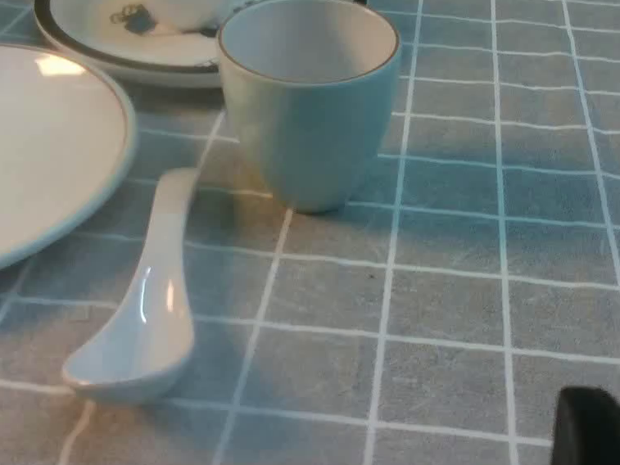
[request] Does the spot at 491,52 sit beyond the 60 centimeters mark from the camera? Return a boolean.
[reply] false
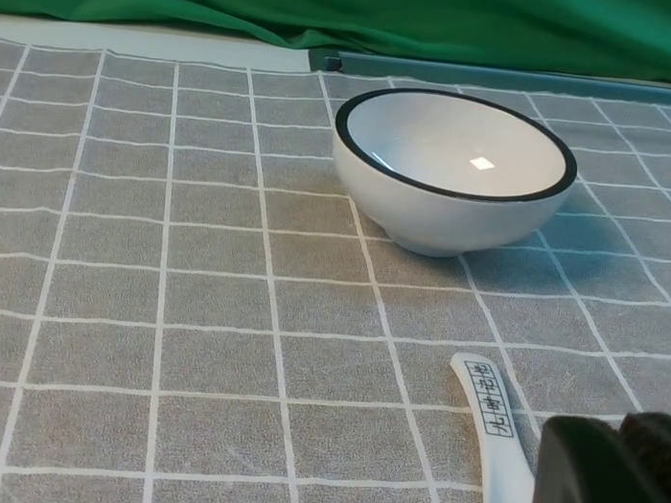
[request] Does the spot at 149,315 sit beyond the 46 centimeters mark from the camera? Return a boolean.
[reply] false
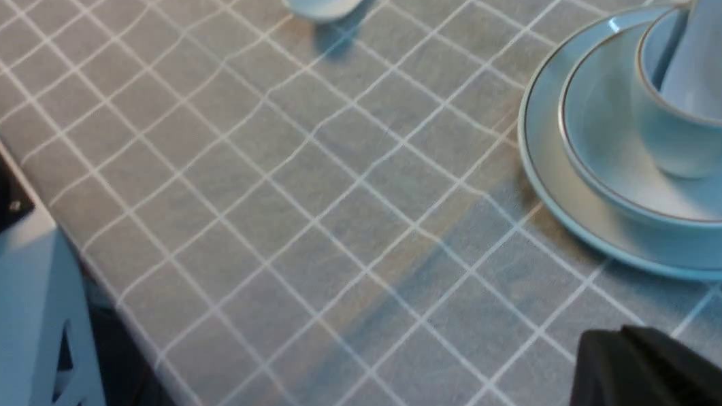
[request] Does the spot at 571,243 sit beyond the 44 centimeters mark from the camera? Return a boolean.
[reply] false
